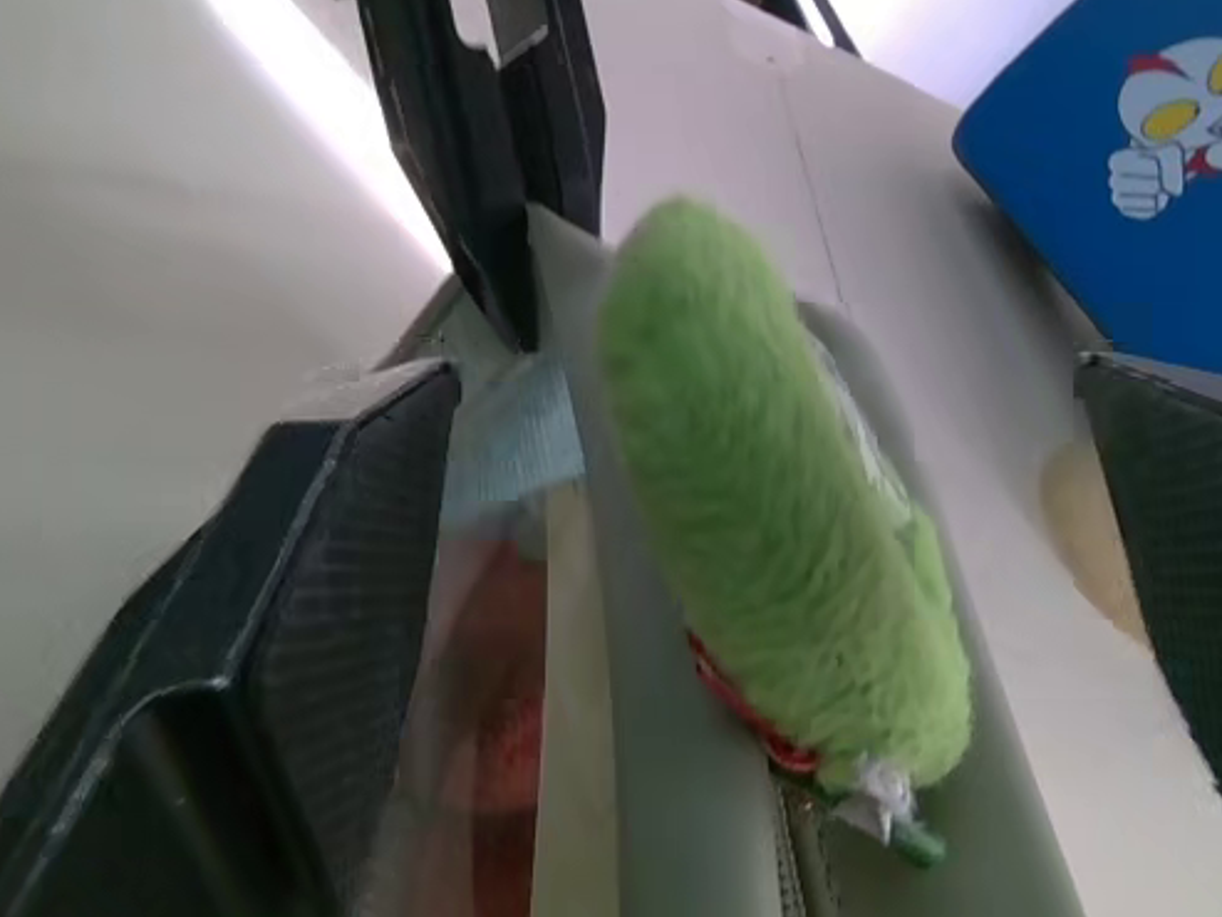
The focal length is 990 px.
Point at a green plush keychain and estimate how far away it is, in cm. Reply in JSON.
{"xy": [794, 551], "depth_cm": 8.3}
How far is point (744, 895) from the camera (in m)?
0.081
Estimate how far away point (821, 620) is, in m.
0.085
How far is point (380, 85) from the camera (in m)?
0.156
